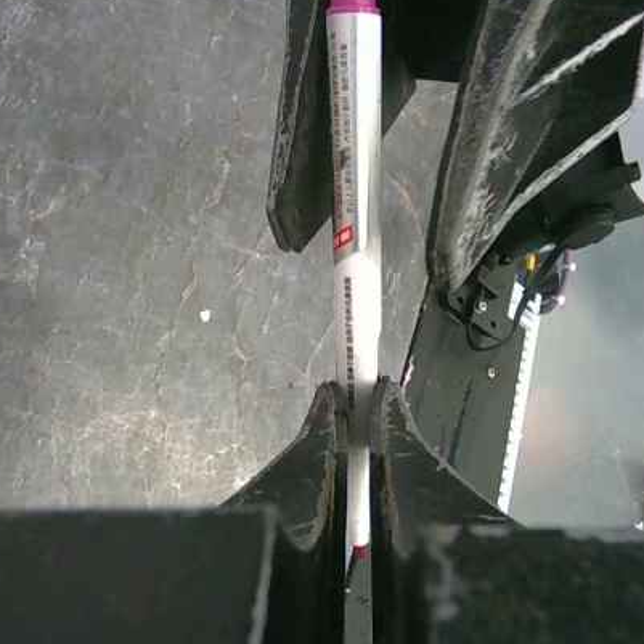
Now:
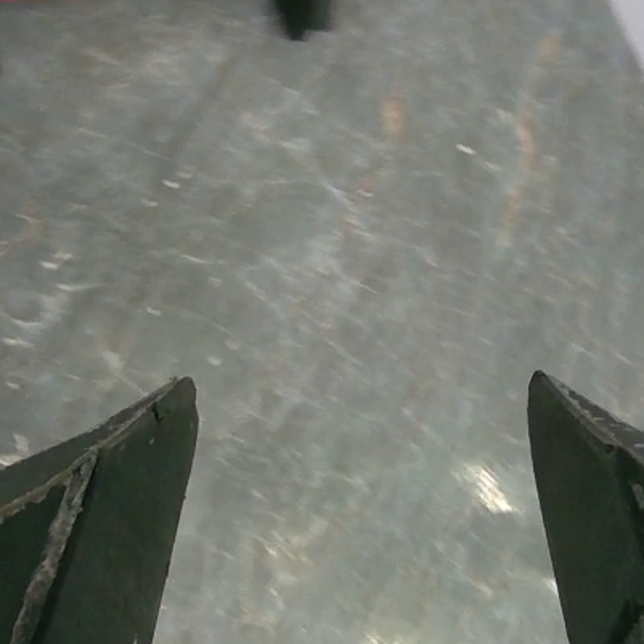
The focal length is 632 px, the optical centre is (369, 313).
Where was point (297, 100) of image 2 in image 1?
out of view
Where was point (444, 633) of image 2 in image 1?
[219, 288]
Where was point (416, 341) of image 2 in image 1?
[114, 54]
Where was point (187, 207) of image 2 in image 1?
out of view
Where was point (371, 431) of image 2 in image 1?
[88, 128]
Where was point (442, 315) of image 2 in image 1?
[136, 33]
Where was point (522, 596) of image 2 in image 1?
[297, 259]
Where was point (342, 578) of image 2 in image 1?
[95, 245]
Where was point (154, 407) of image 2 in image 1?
on the gripper
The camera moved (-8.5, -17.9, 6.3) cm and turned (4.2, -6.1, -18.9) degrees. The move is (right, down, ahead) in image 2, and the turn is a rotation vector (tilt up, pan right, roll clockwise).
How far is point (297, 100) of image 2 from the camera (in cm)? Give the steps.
Match in image 1: out of view, so can't triangulate
Estimated depth ≈ 31.1 cm
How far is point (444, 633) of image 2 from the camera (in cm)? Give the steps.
Match in image 1: (219, 288)
Lens distortion: small
Without the rotation = (219, 288) rotated by (-4.2, 6.1, 18.9) degrees = (296, 298)
Parallax in y = 298 - 633 = -335 px
Pixels from centre = 298 - 313 = -15 px
Depth = (focal length · move down - pixels from centre · move ahead) / parallax = (632 · (-17.9) - (-15) · 6.3) / (-335) = (-11312.8 - (-94.5)) / (-335) = -11218.3 / (-335) = 33.5 cm
